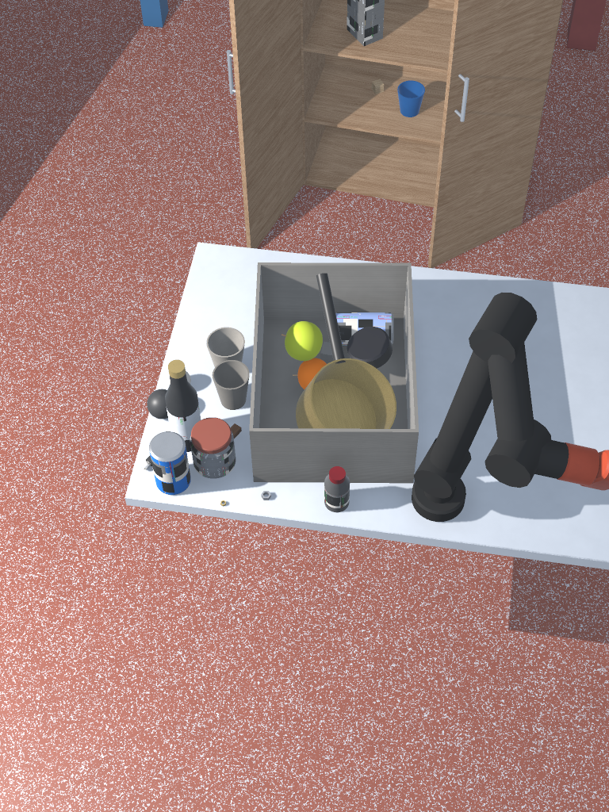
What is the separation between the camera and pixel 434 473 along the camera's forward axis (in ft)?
7.166

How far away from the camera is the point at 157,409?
239.8cm

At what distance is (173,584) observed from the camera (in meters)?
3.124

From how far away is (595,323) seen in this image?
256.7 cm

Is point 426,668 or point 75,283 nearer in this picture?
point 426,668

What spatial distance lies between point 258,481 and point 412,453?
0.985 ft

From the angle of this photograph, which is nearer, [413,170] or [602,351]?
[602,351]

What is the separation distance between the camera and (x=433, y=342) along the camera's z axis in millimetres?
2542

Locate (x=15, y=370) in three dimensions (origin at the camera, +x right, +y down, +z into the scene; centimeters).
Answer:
(-81.4, -9.9, 352.2)

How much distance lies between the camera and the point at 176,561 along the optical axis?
3.163 meters

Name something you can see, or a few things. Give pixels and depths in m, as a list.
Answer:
- cup (231, 383): 2.462 m
- can (170, 462): 2.245 m

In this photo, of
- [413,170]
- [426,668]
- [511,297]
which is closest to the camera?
[511,297]

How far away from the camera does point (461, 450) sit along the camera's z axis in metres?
2.123

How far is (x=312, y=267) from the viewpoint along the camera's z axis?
2.447m

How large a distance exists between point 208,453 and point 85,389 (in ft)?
4.171

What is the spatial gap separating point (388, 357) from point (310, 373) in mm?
157

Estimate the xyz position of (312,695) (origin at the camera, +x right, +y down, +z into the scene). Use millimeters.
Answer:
(20, 682, 2950)

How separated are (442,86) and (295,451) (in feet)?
6.256
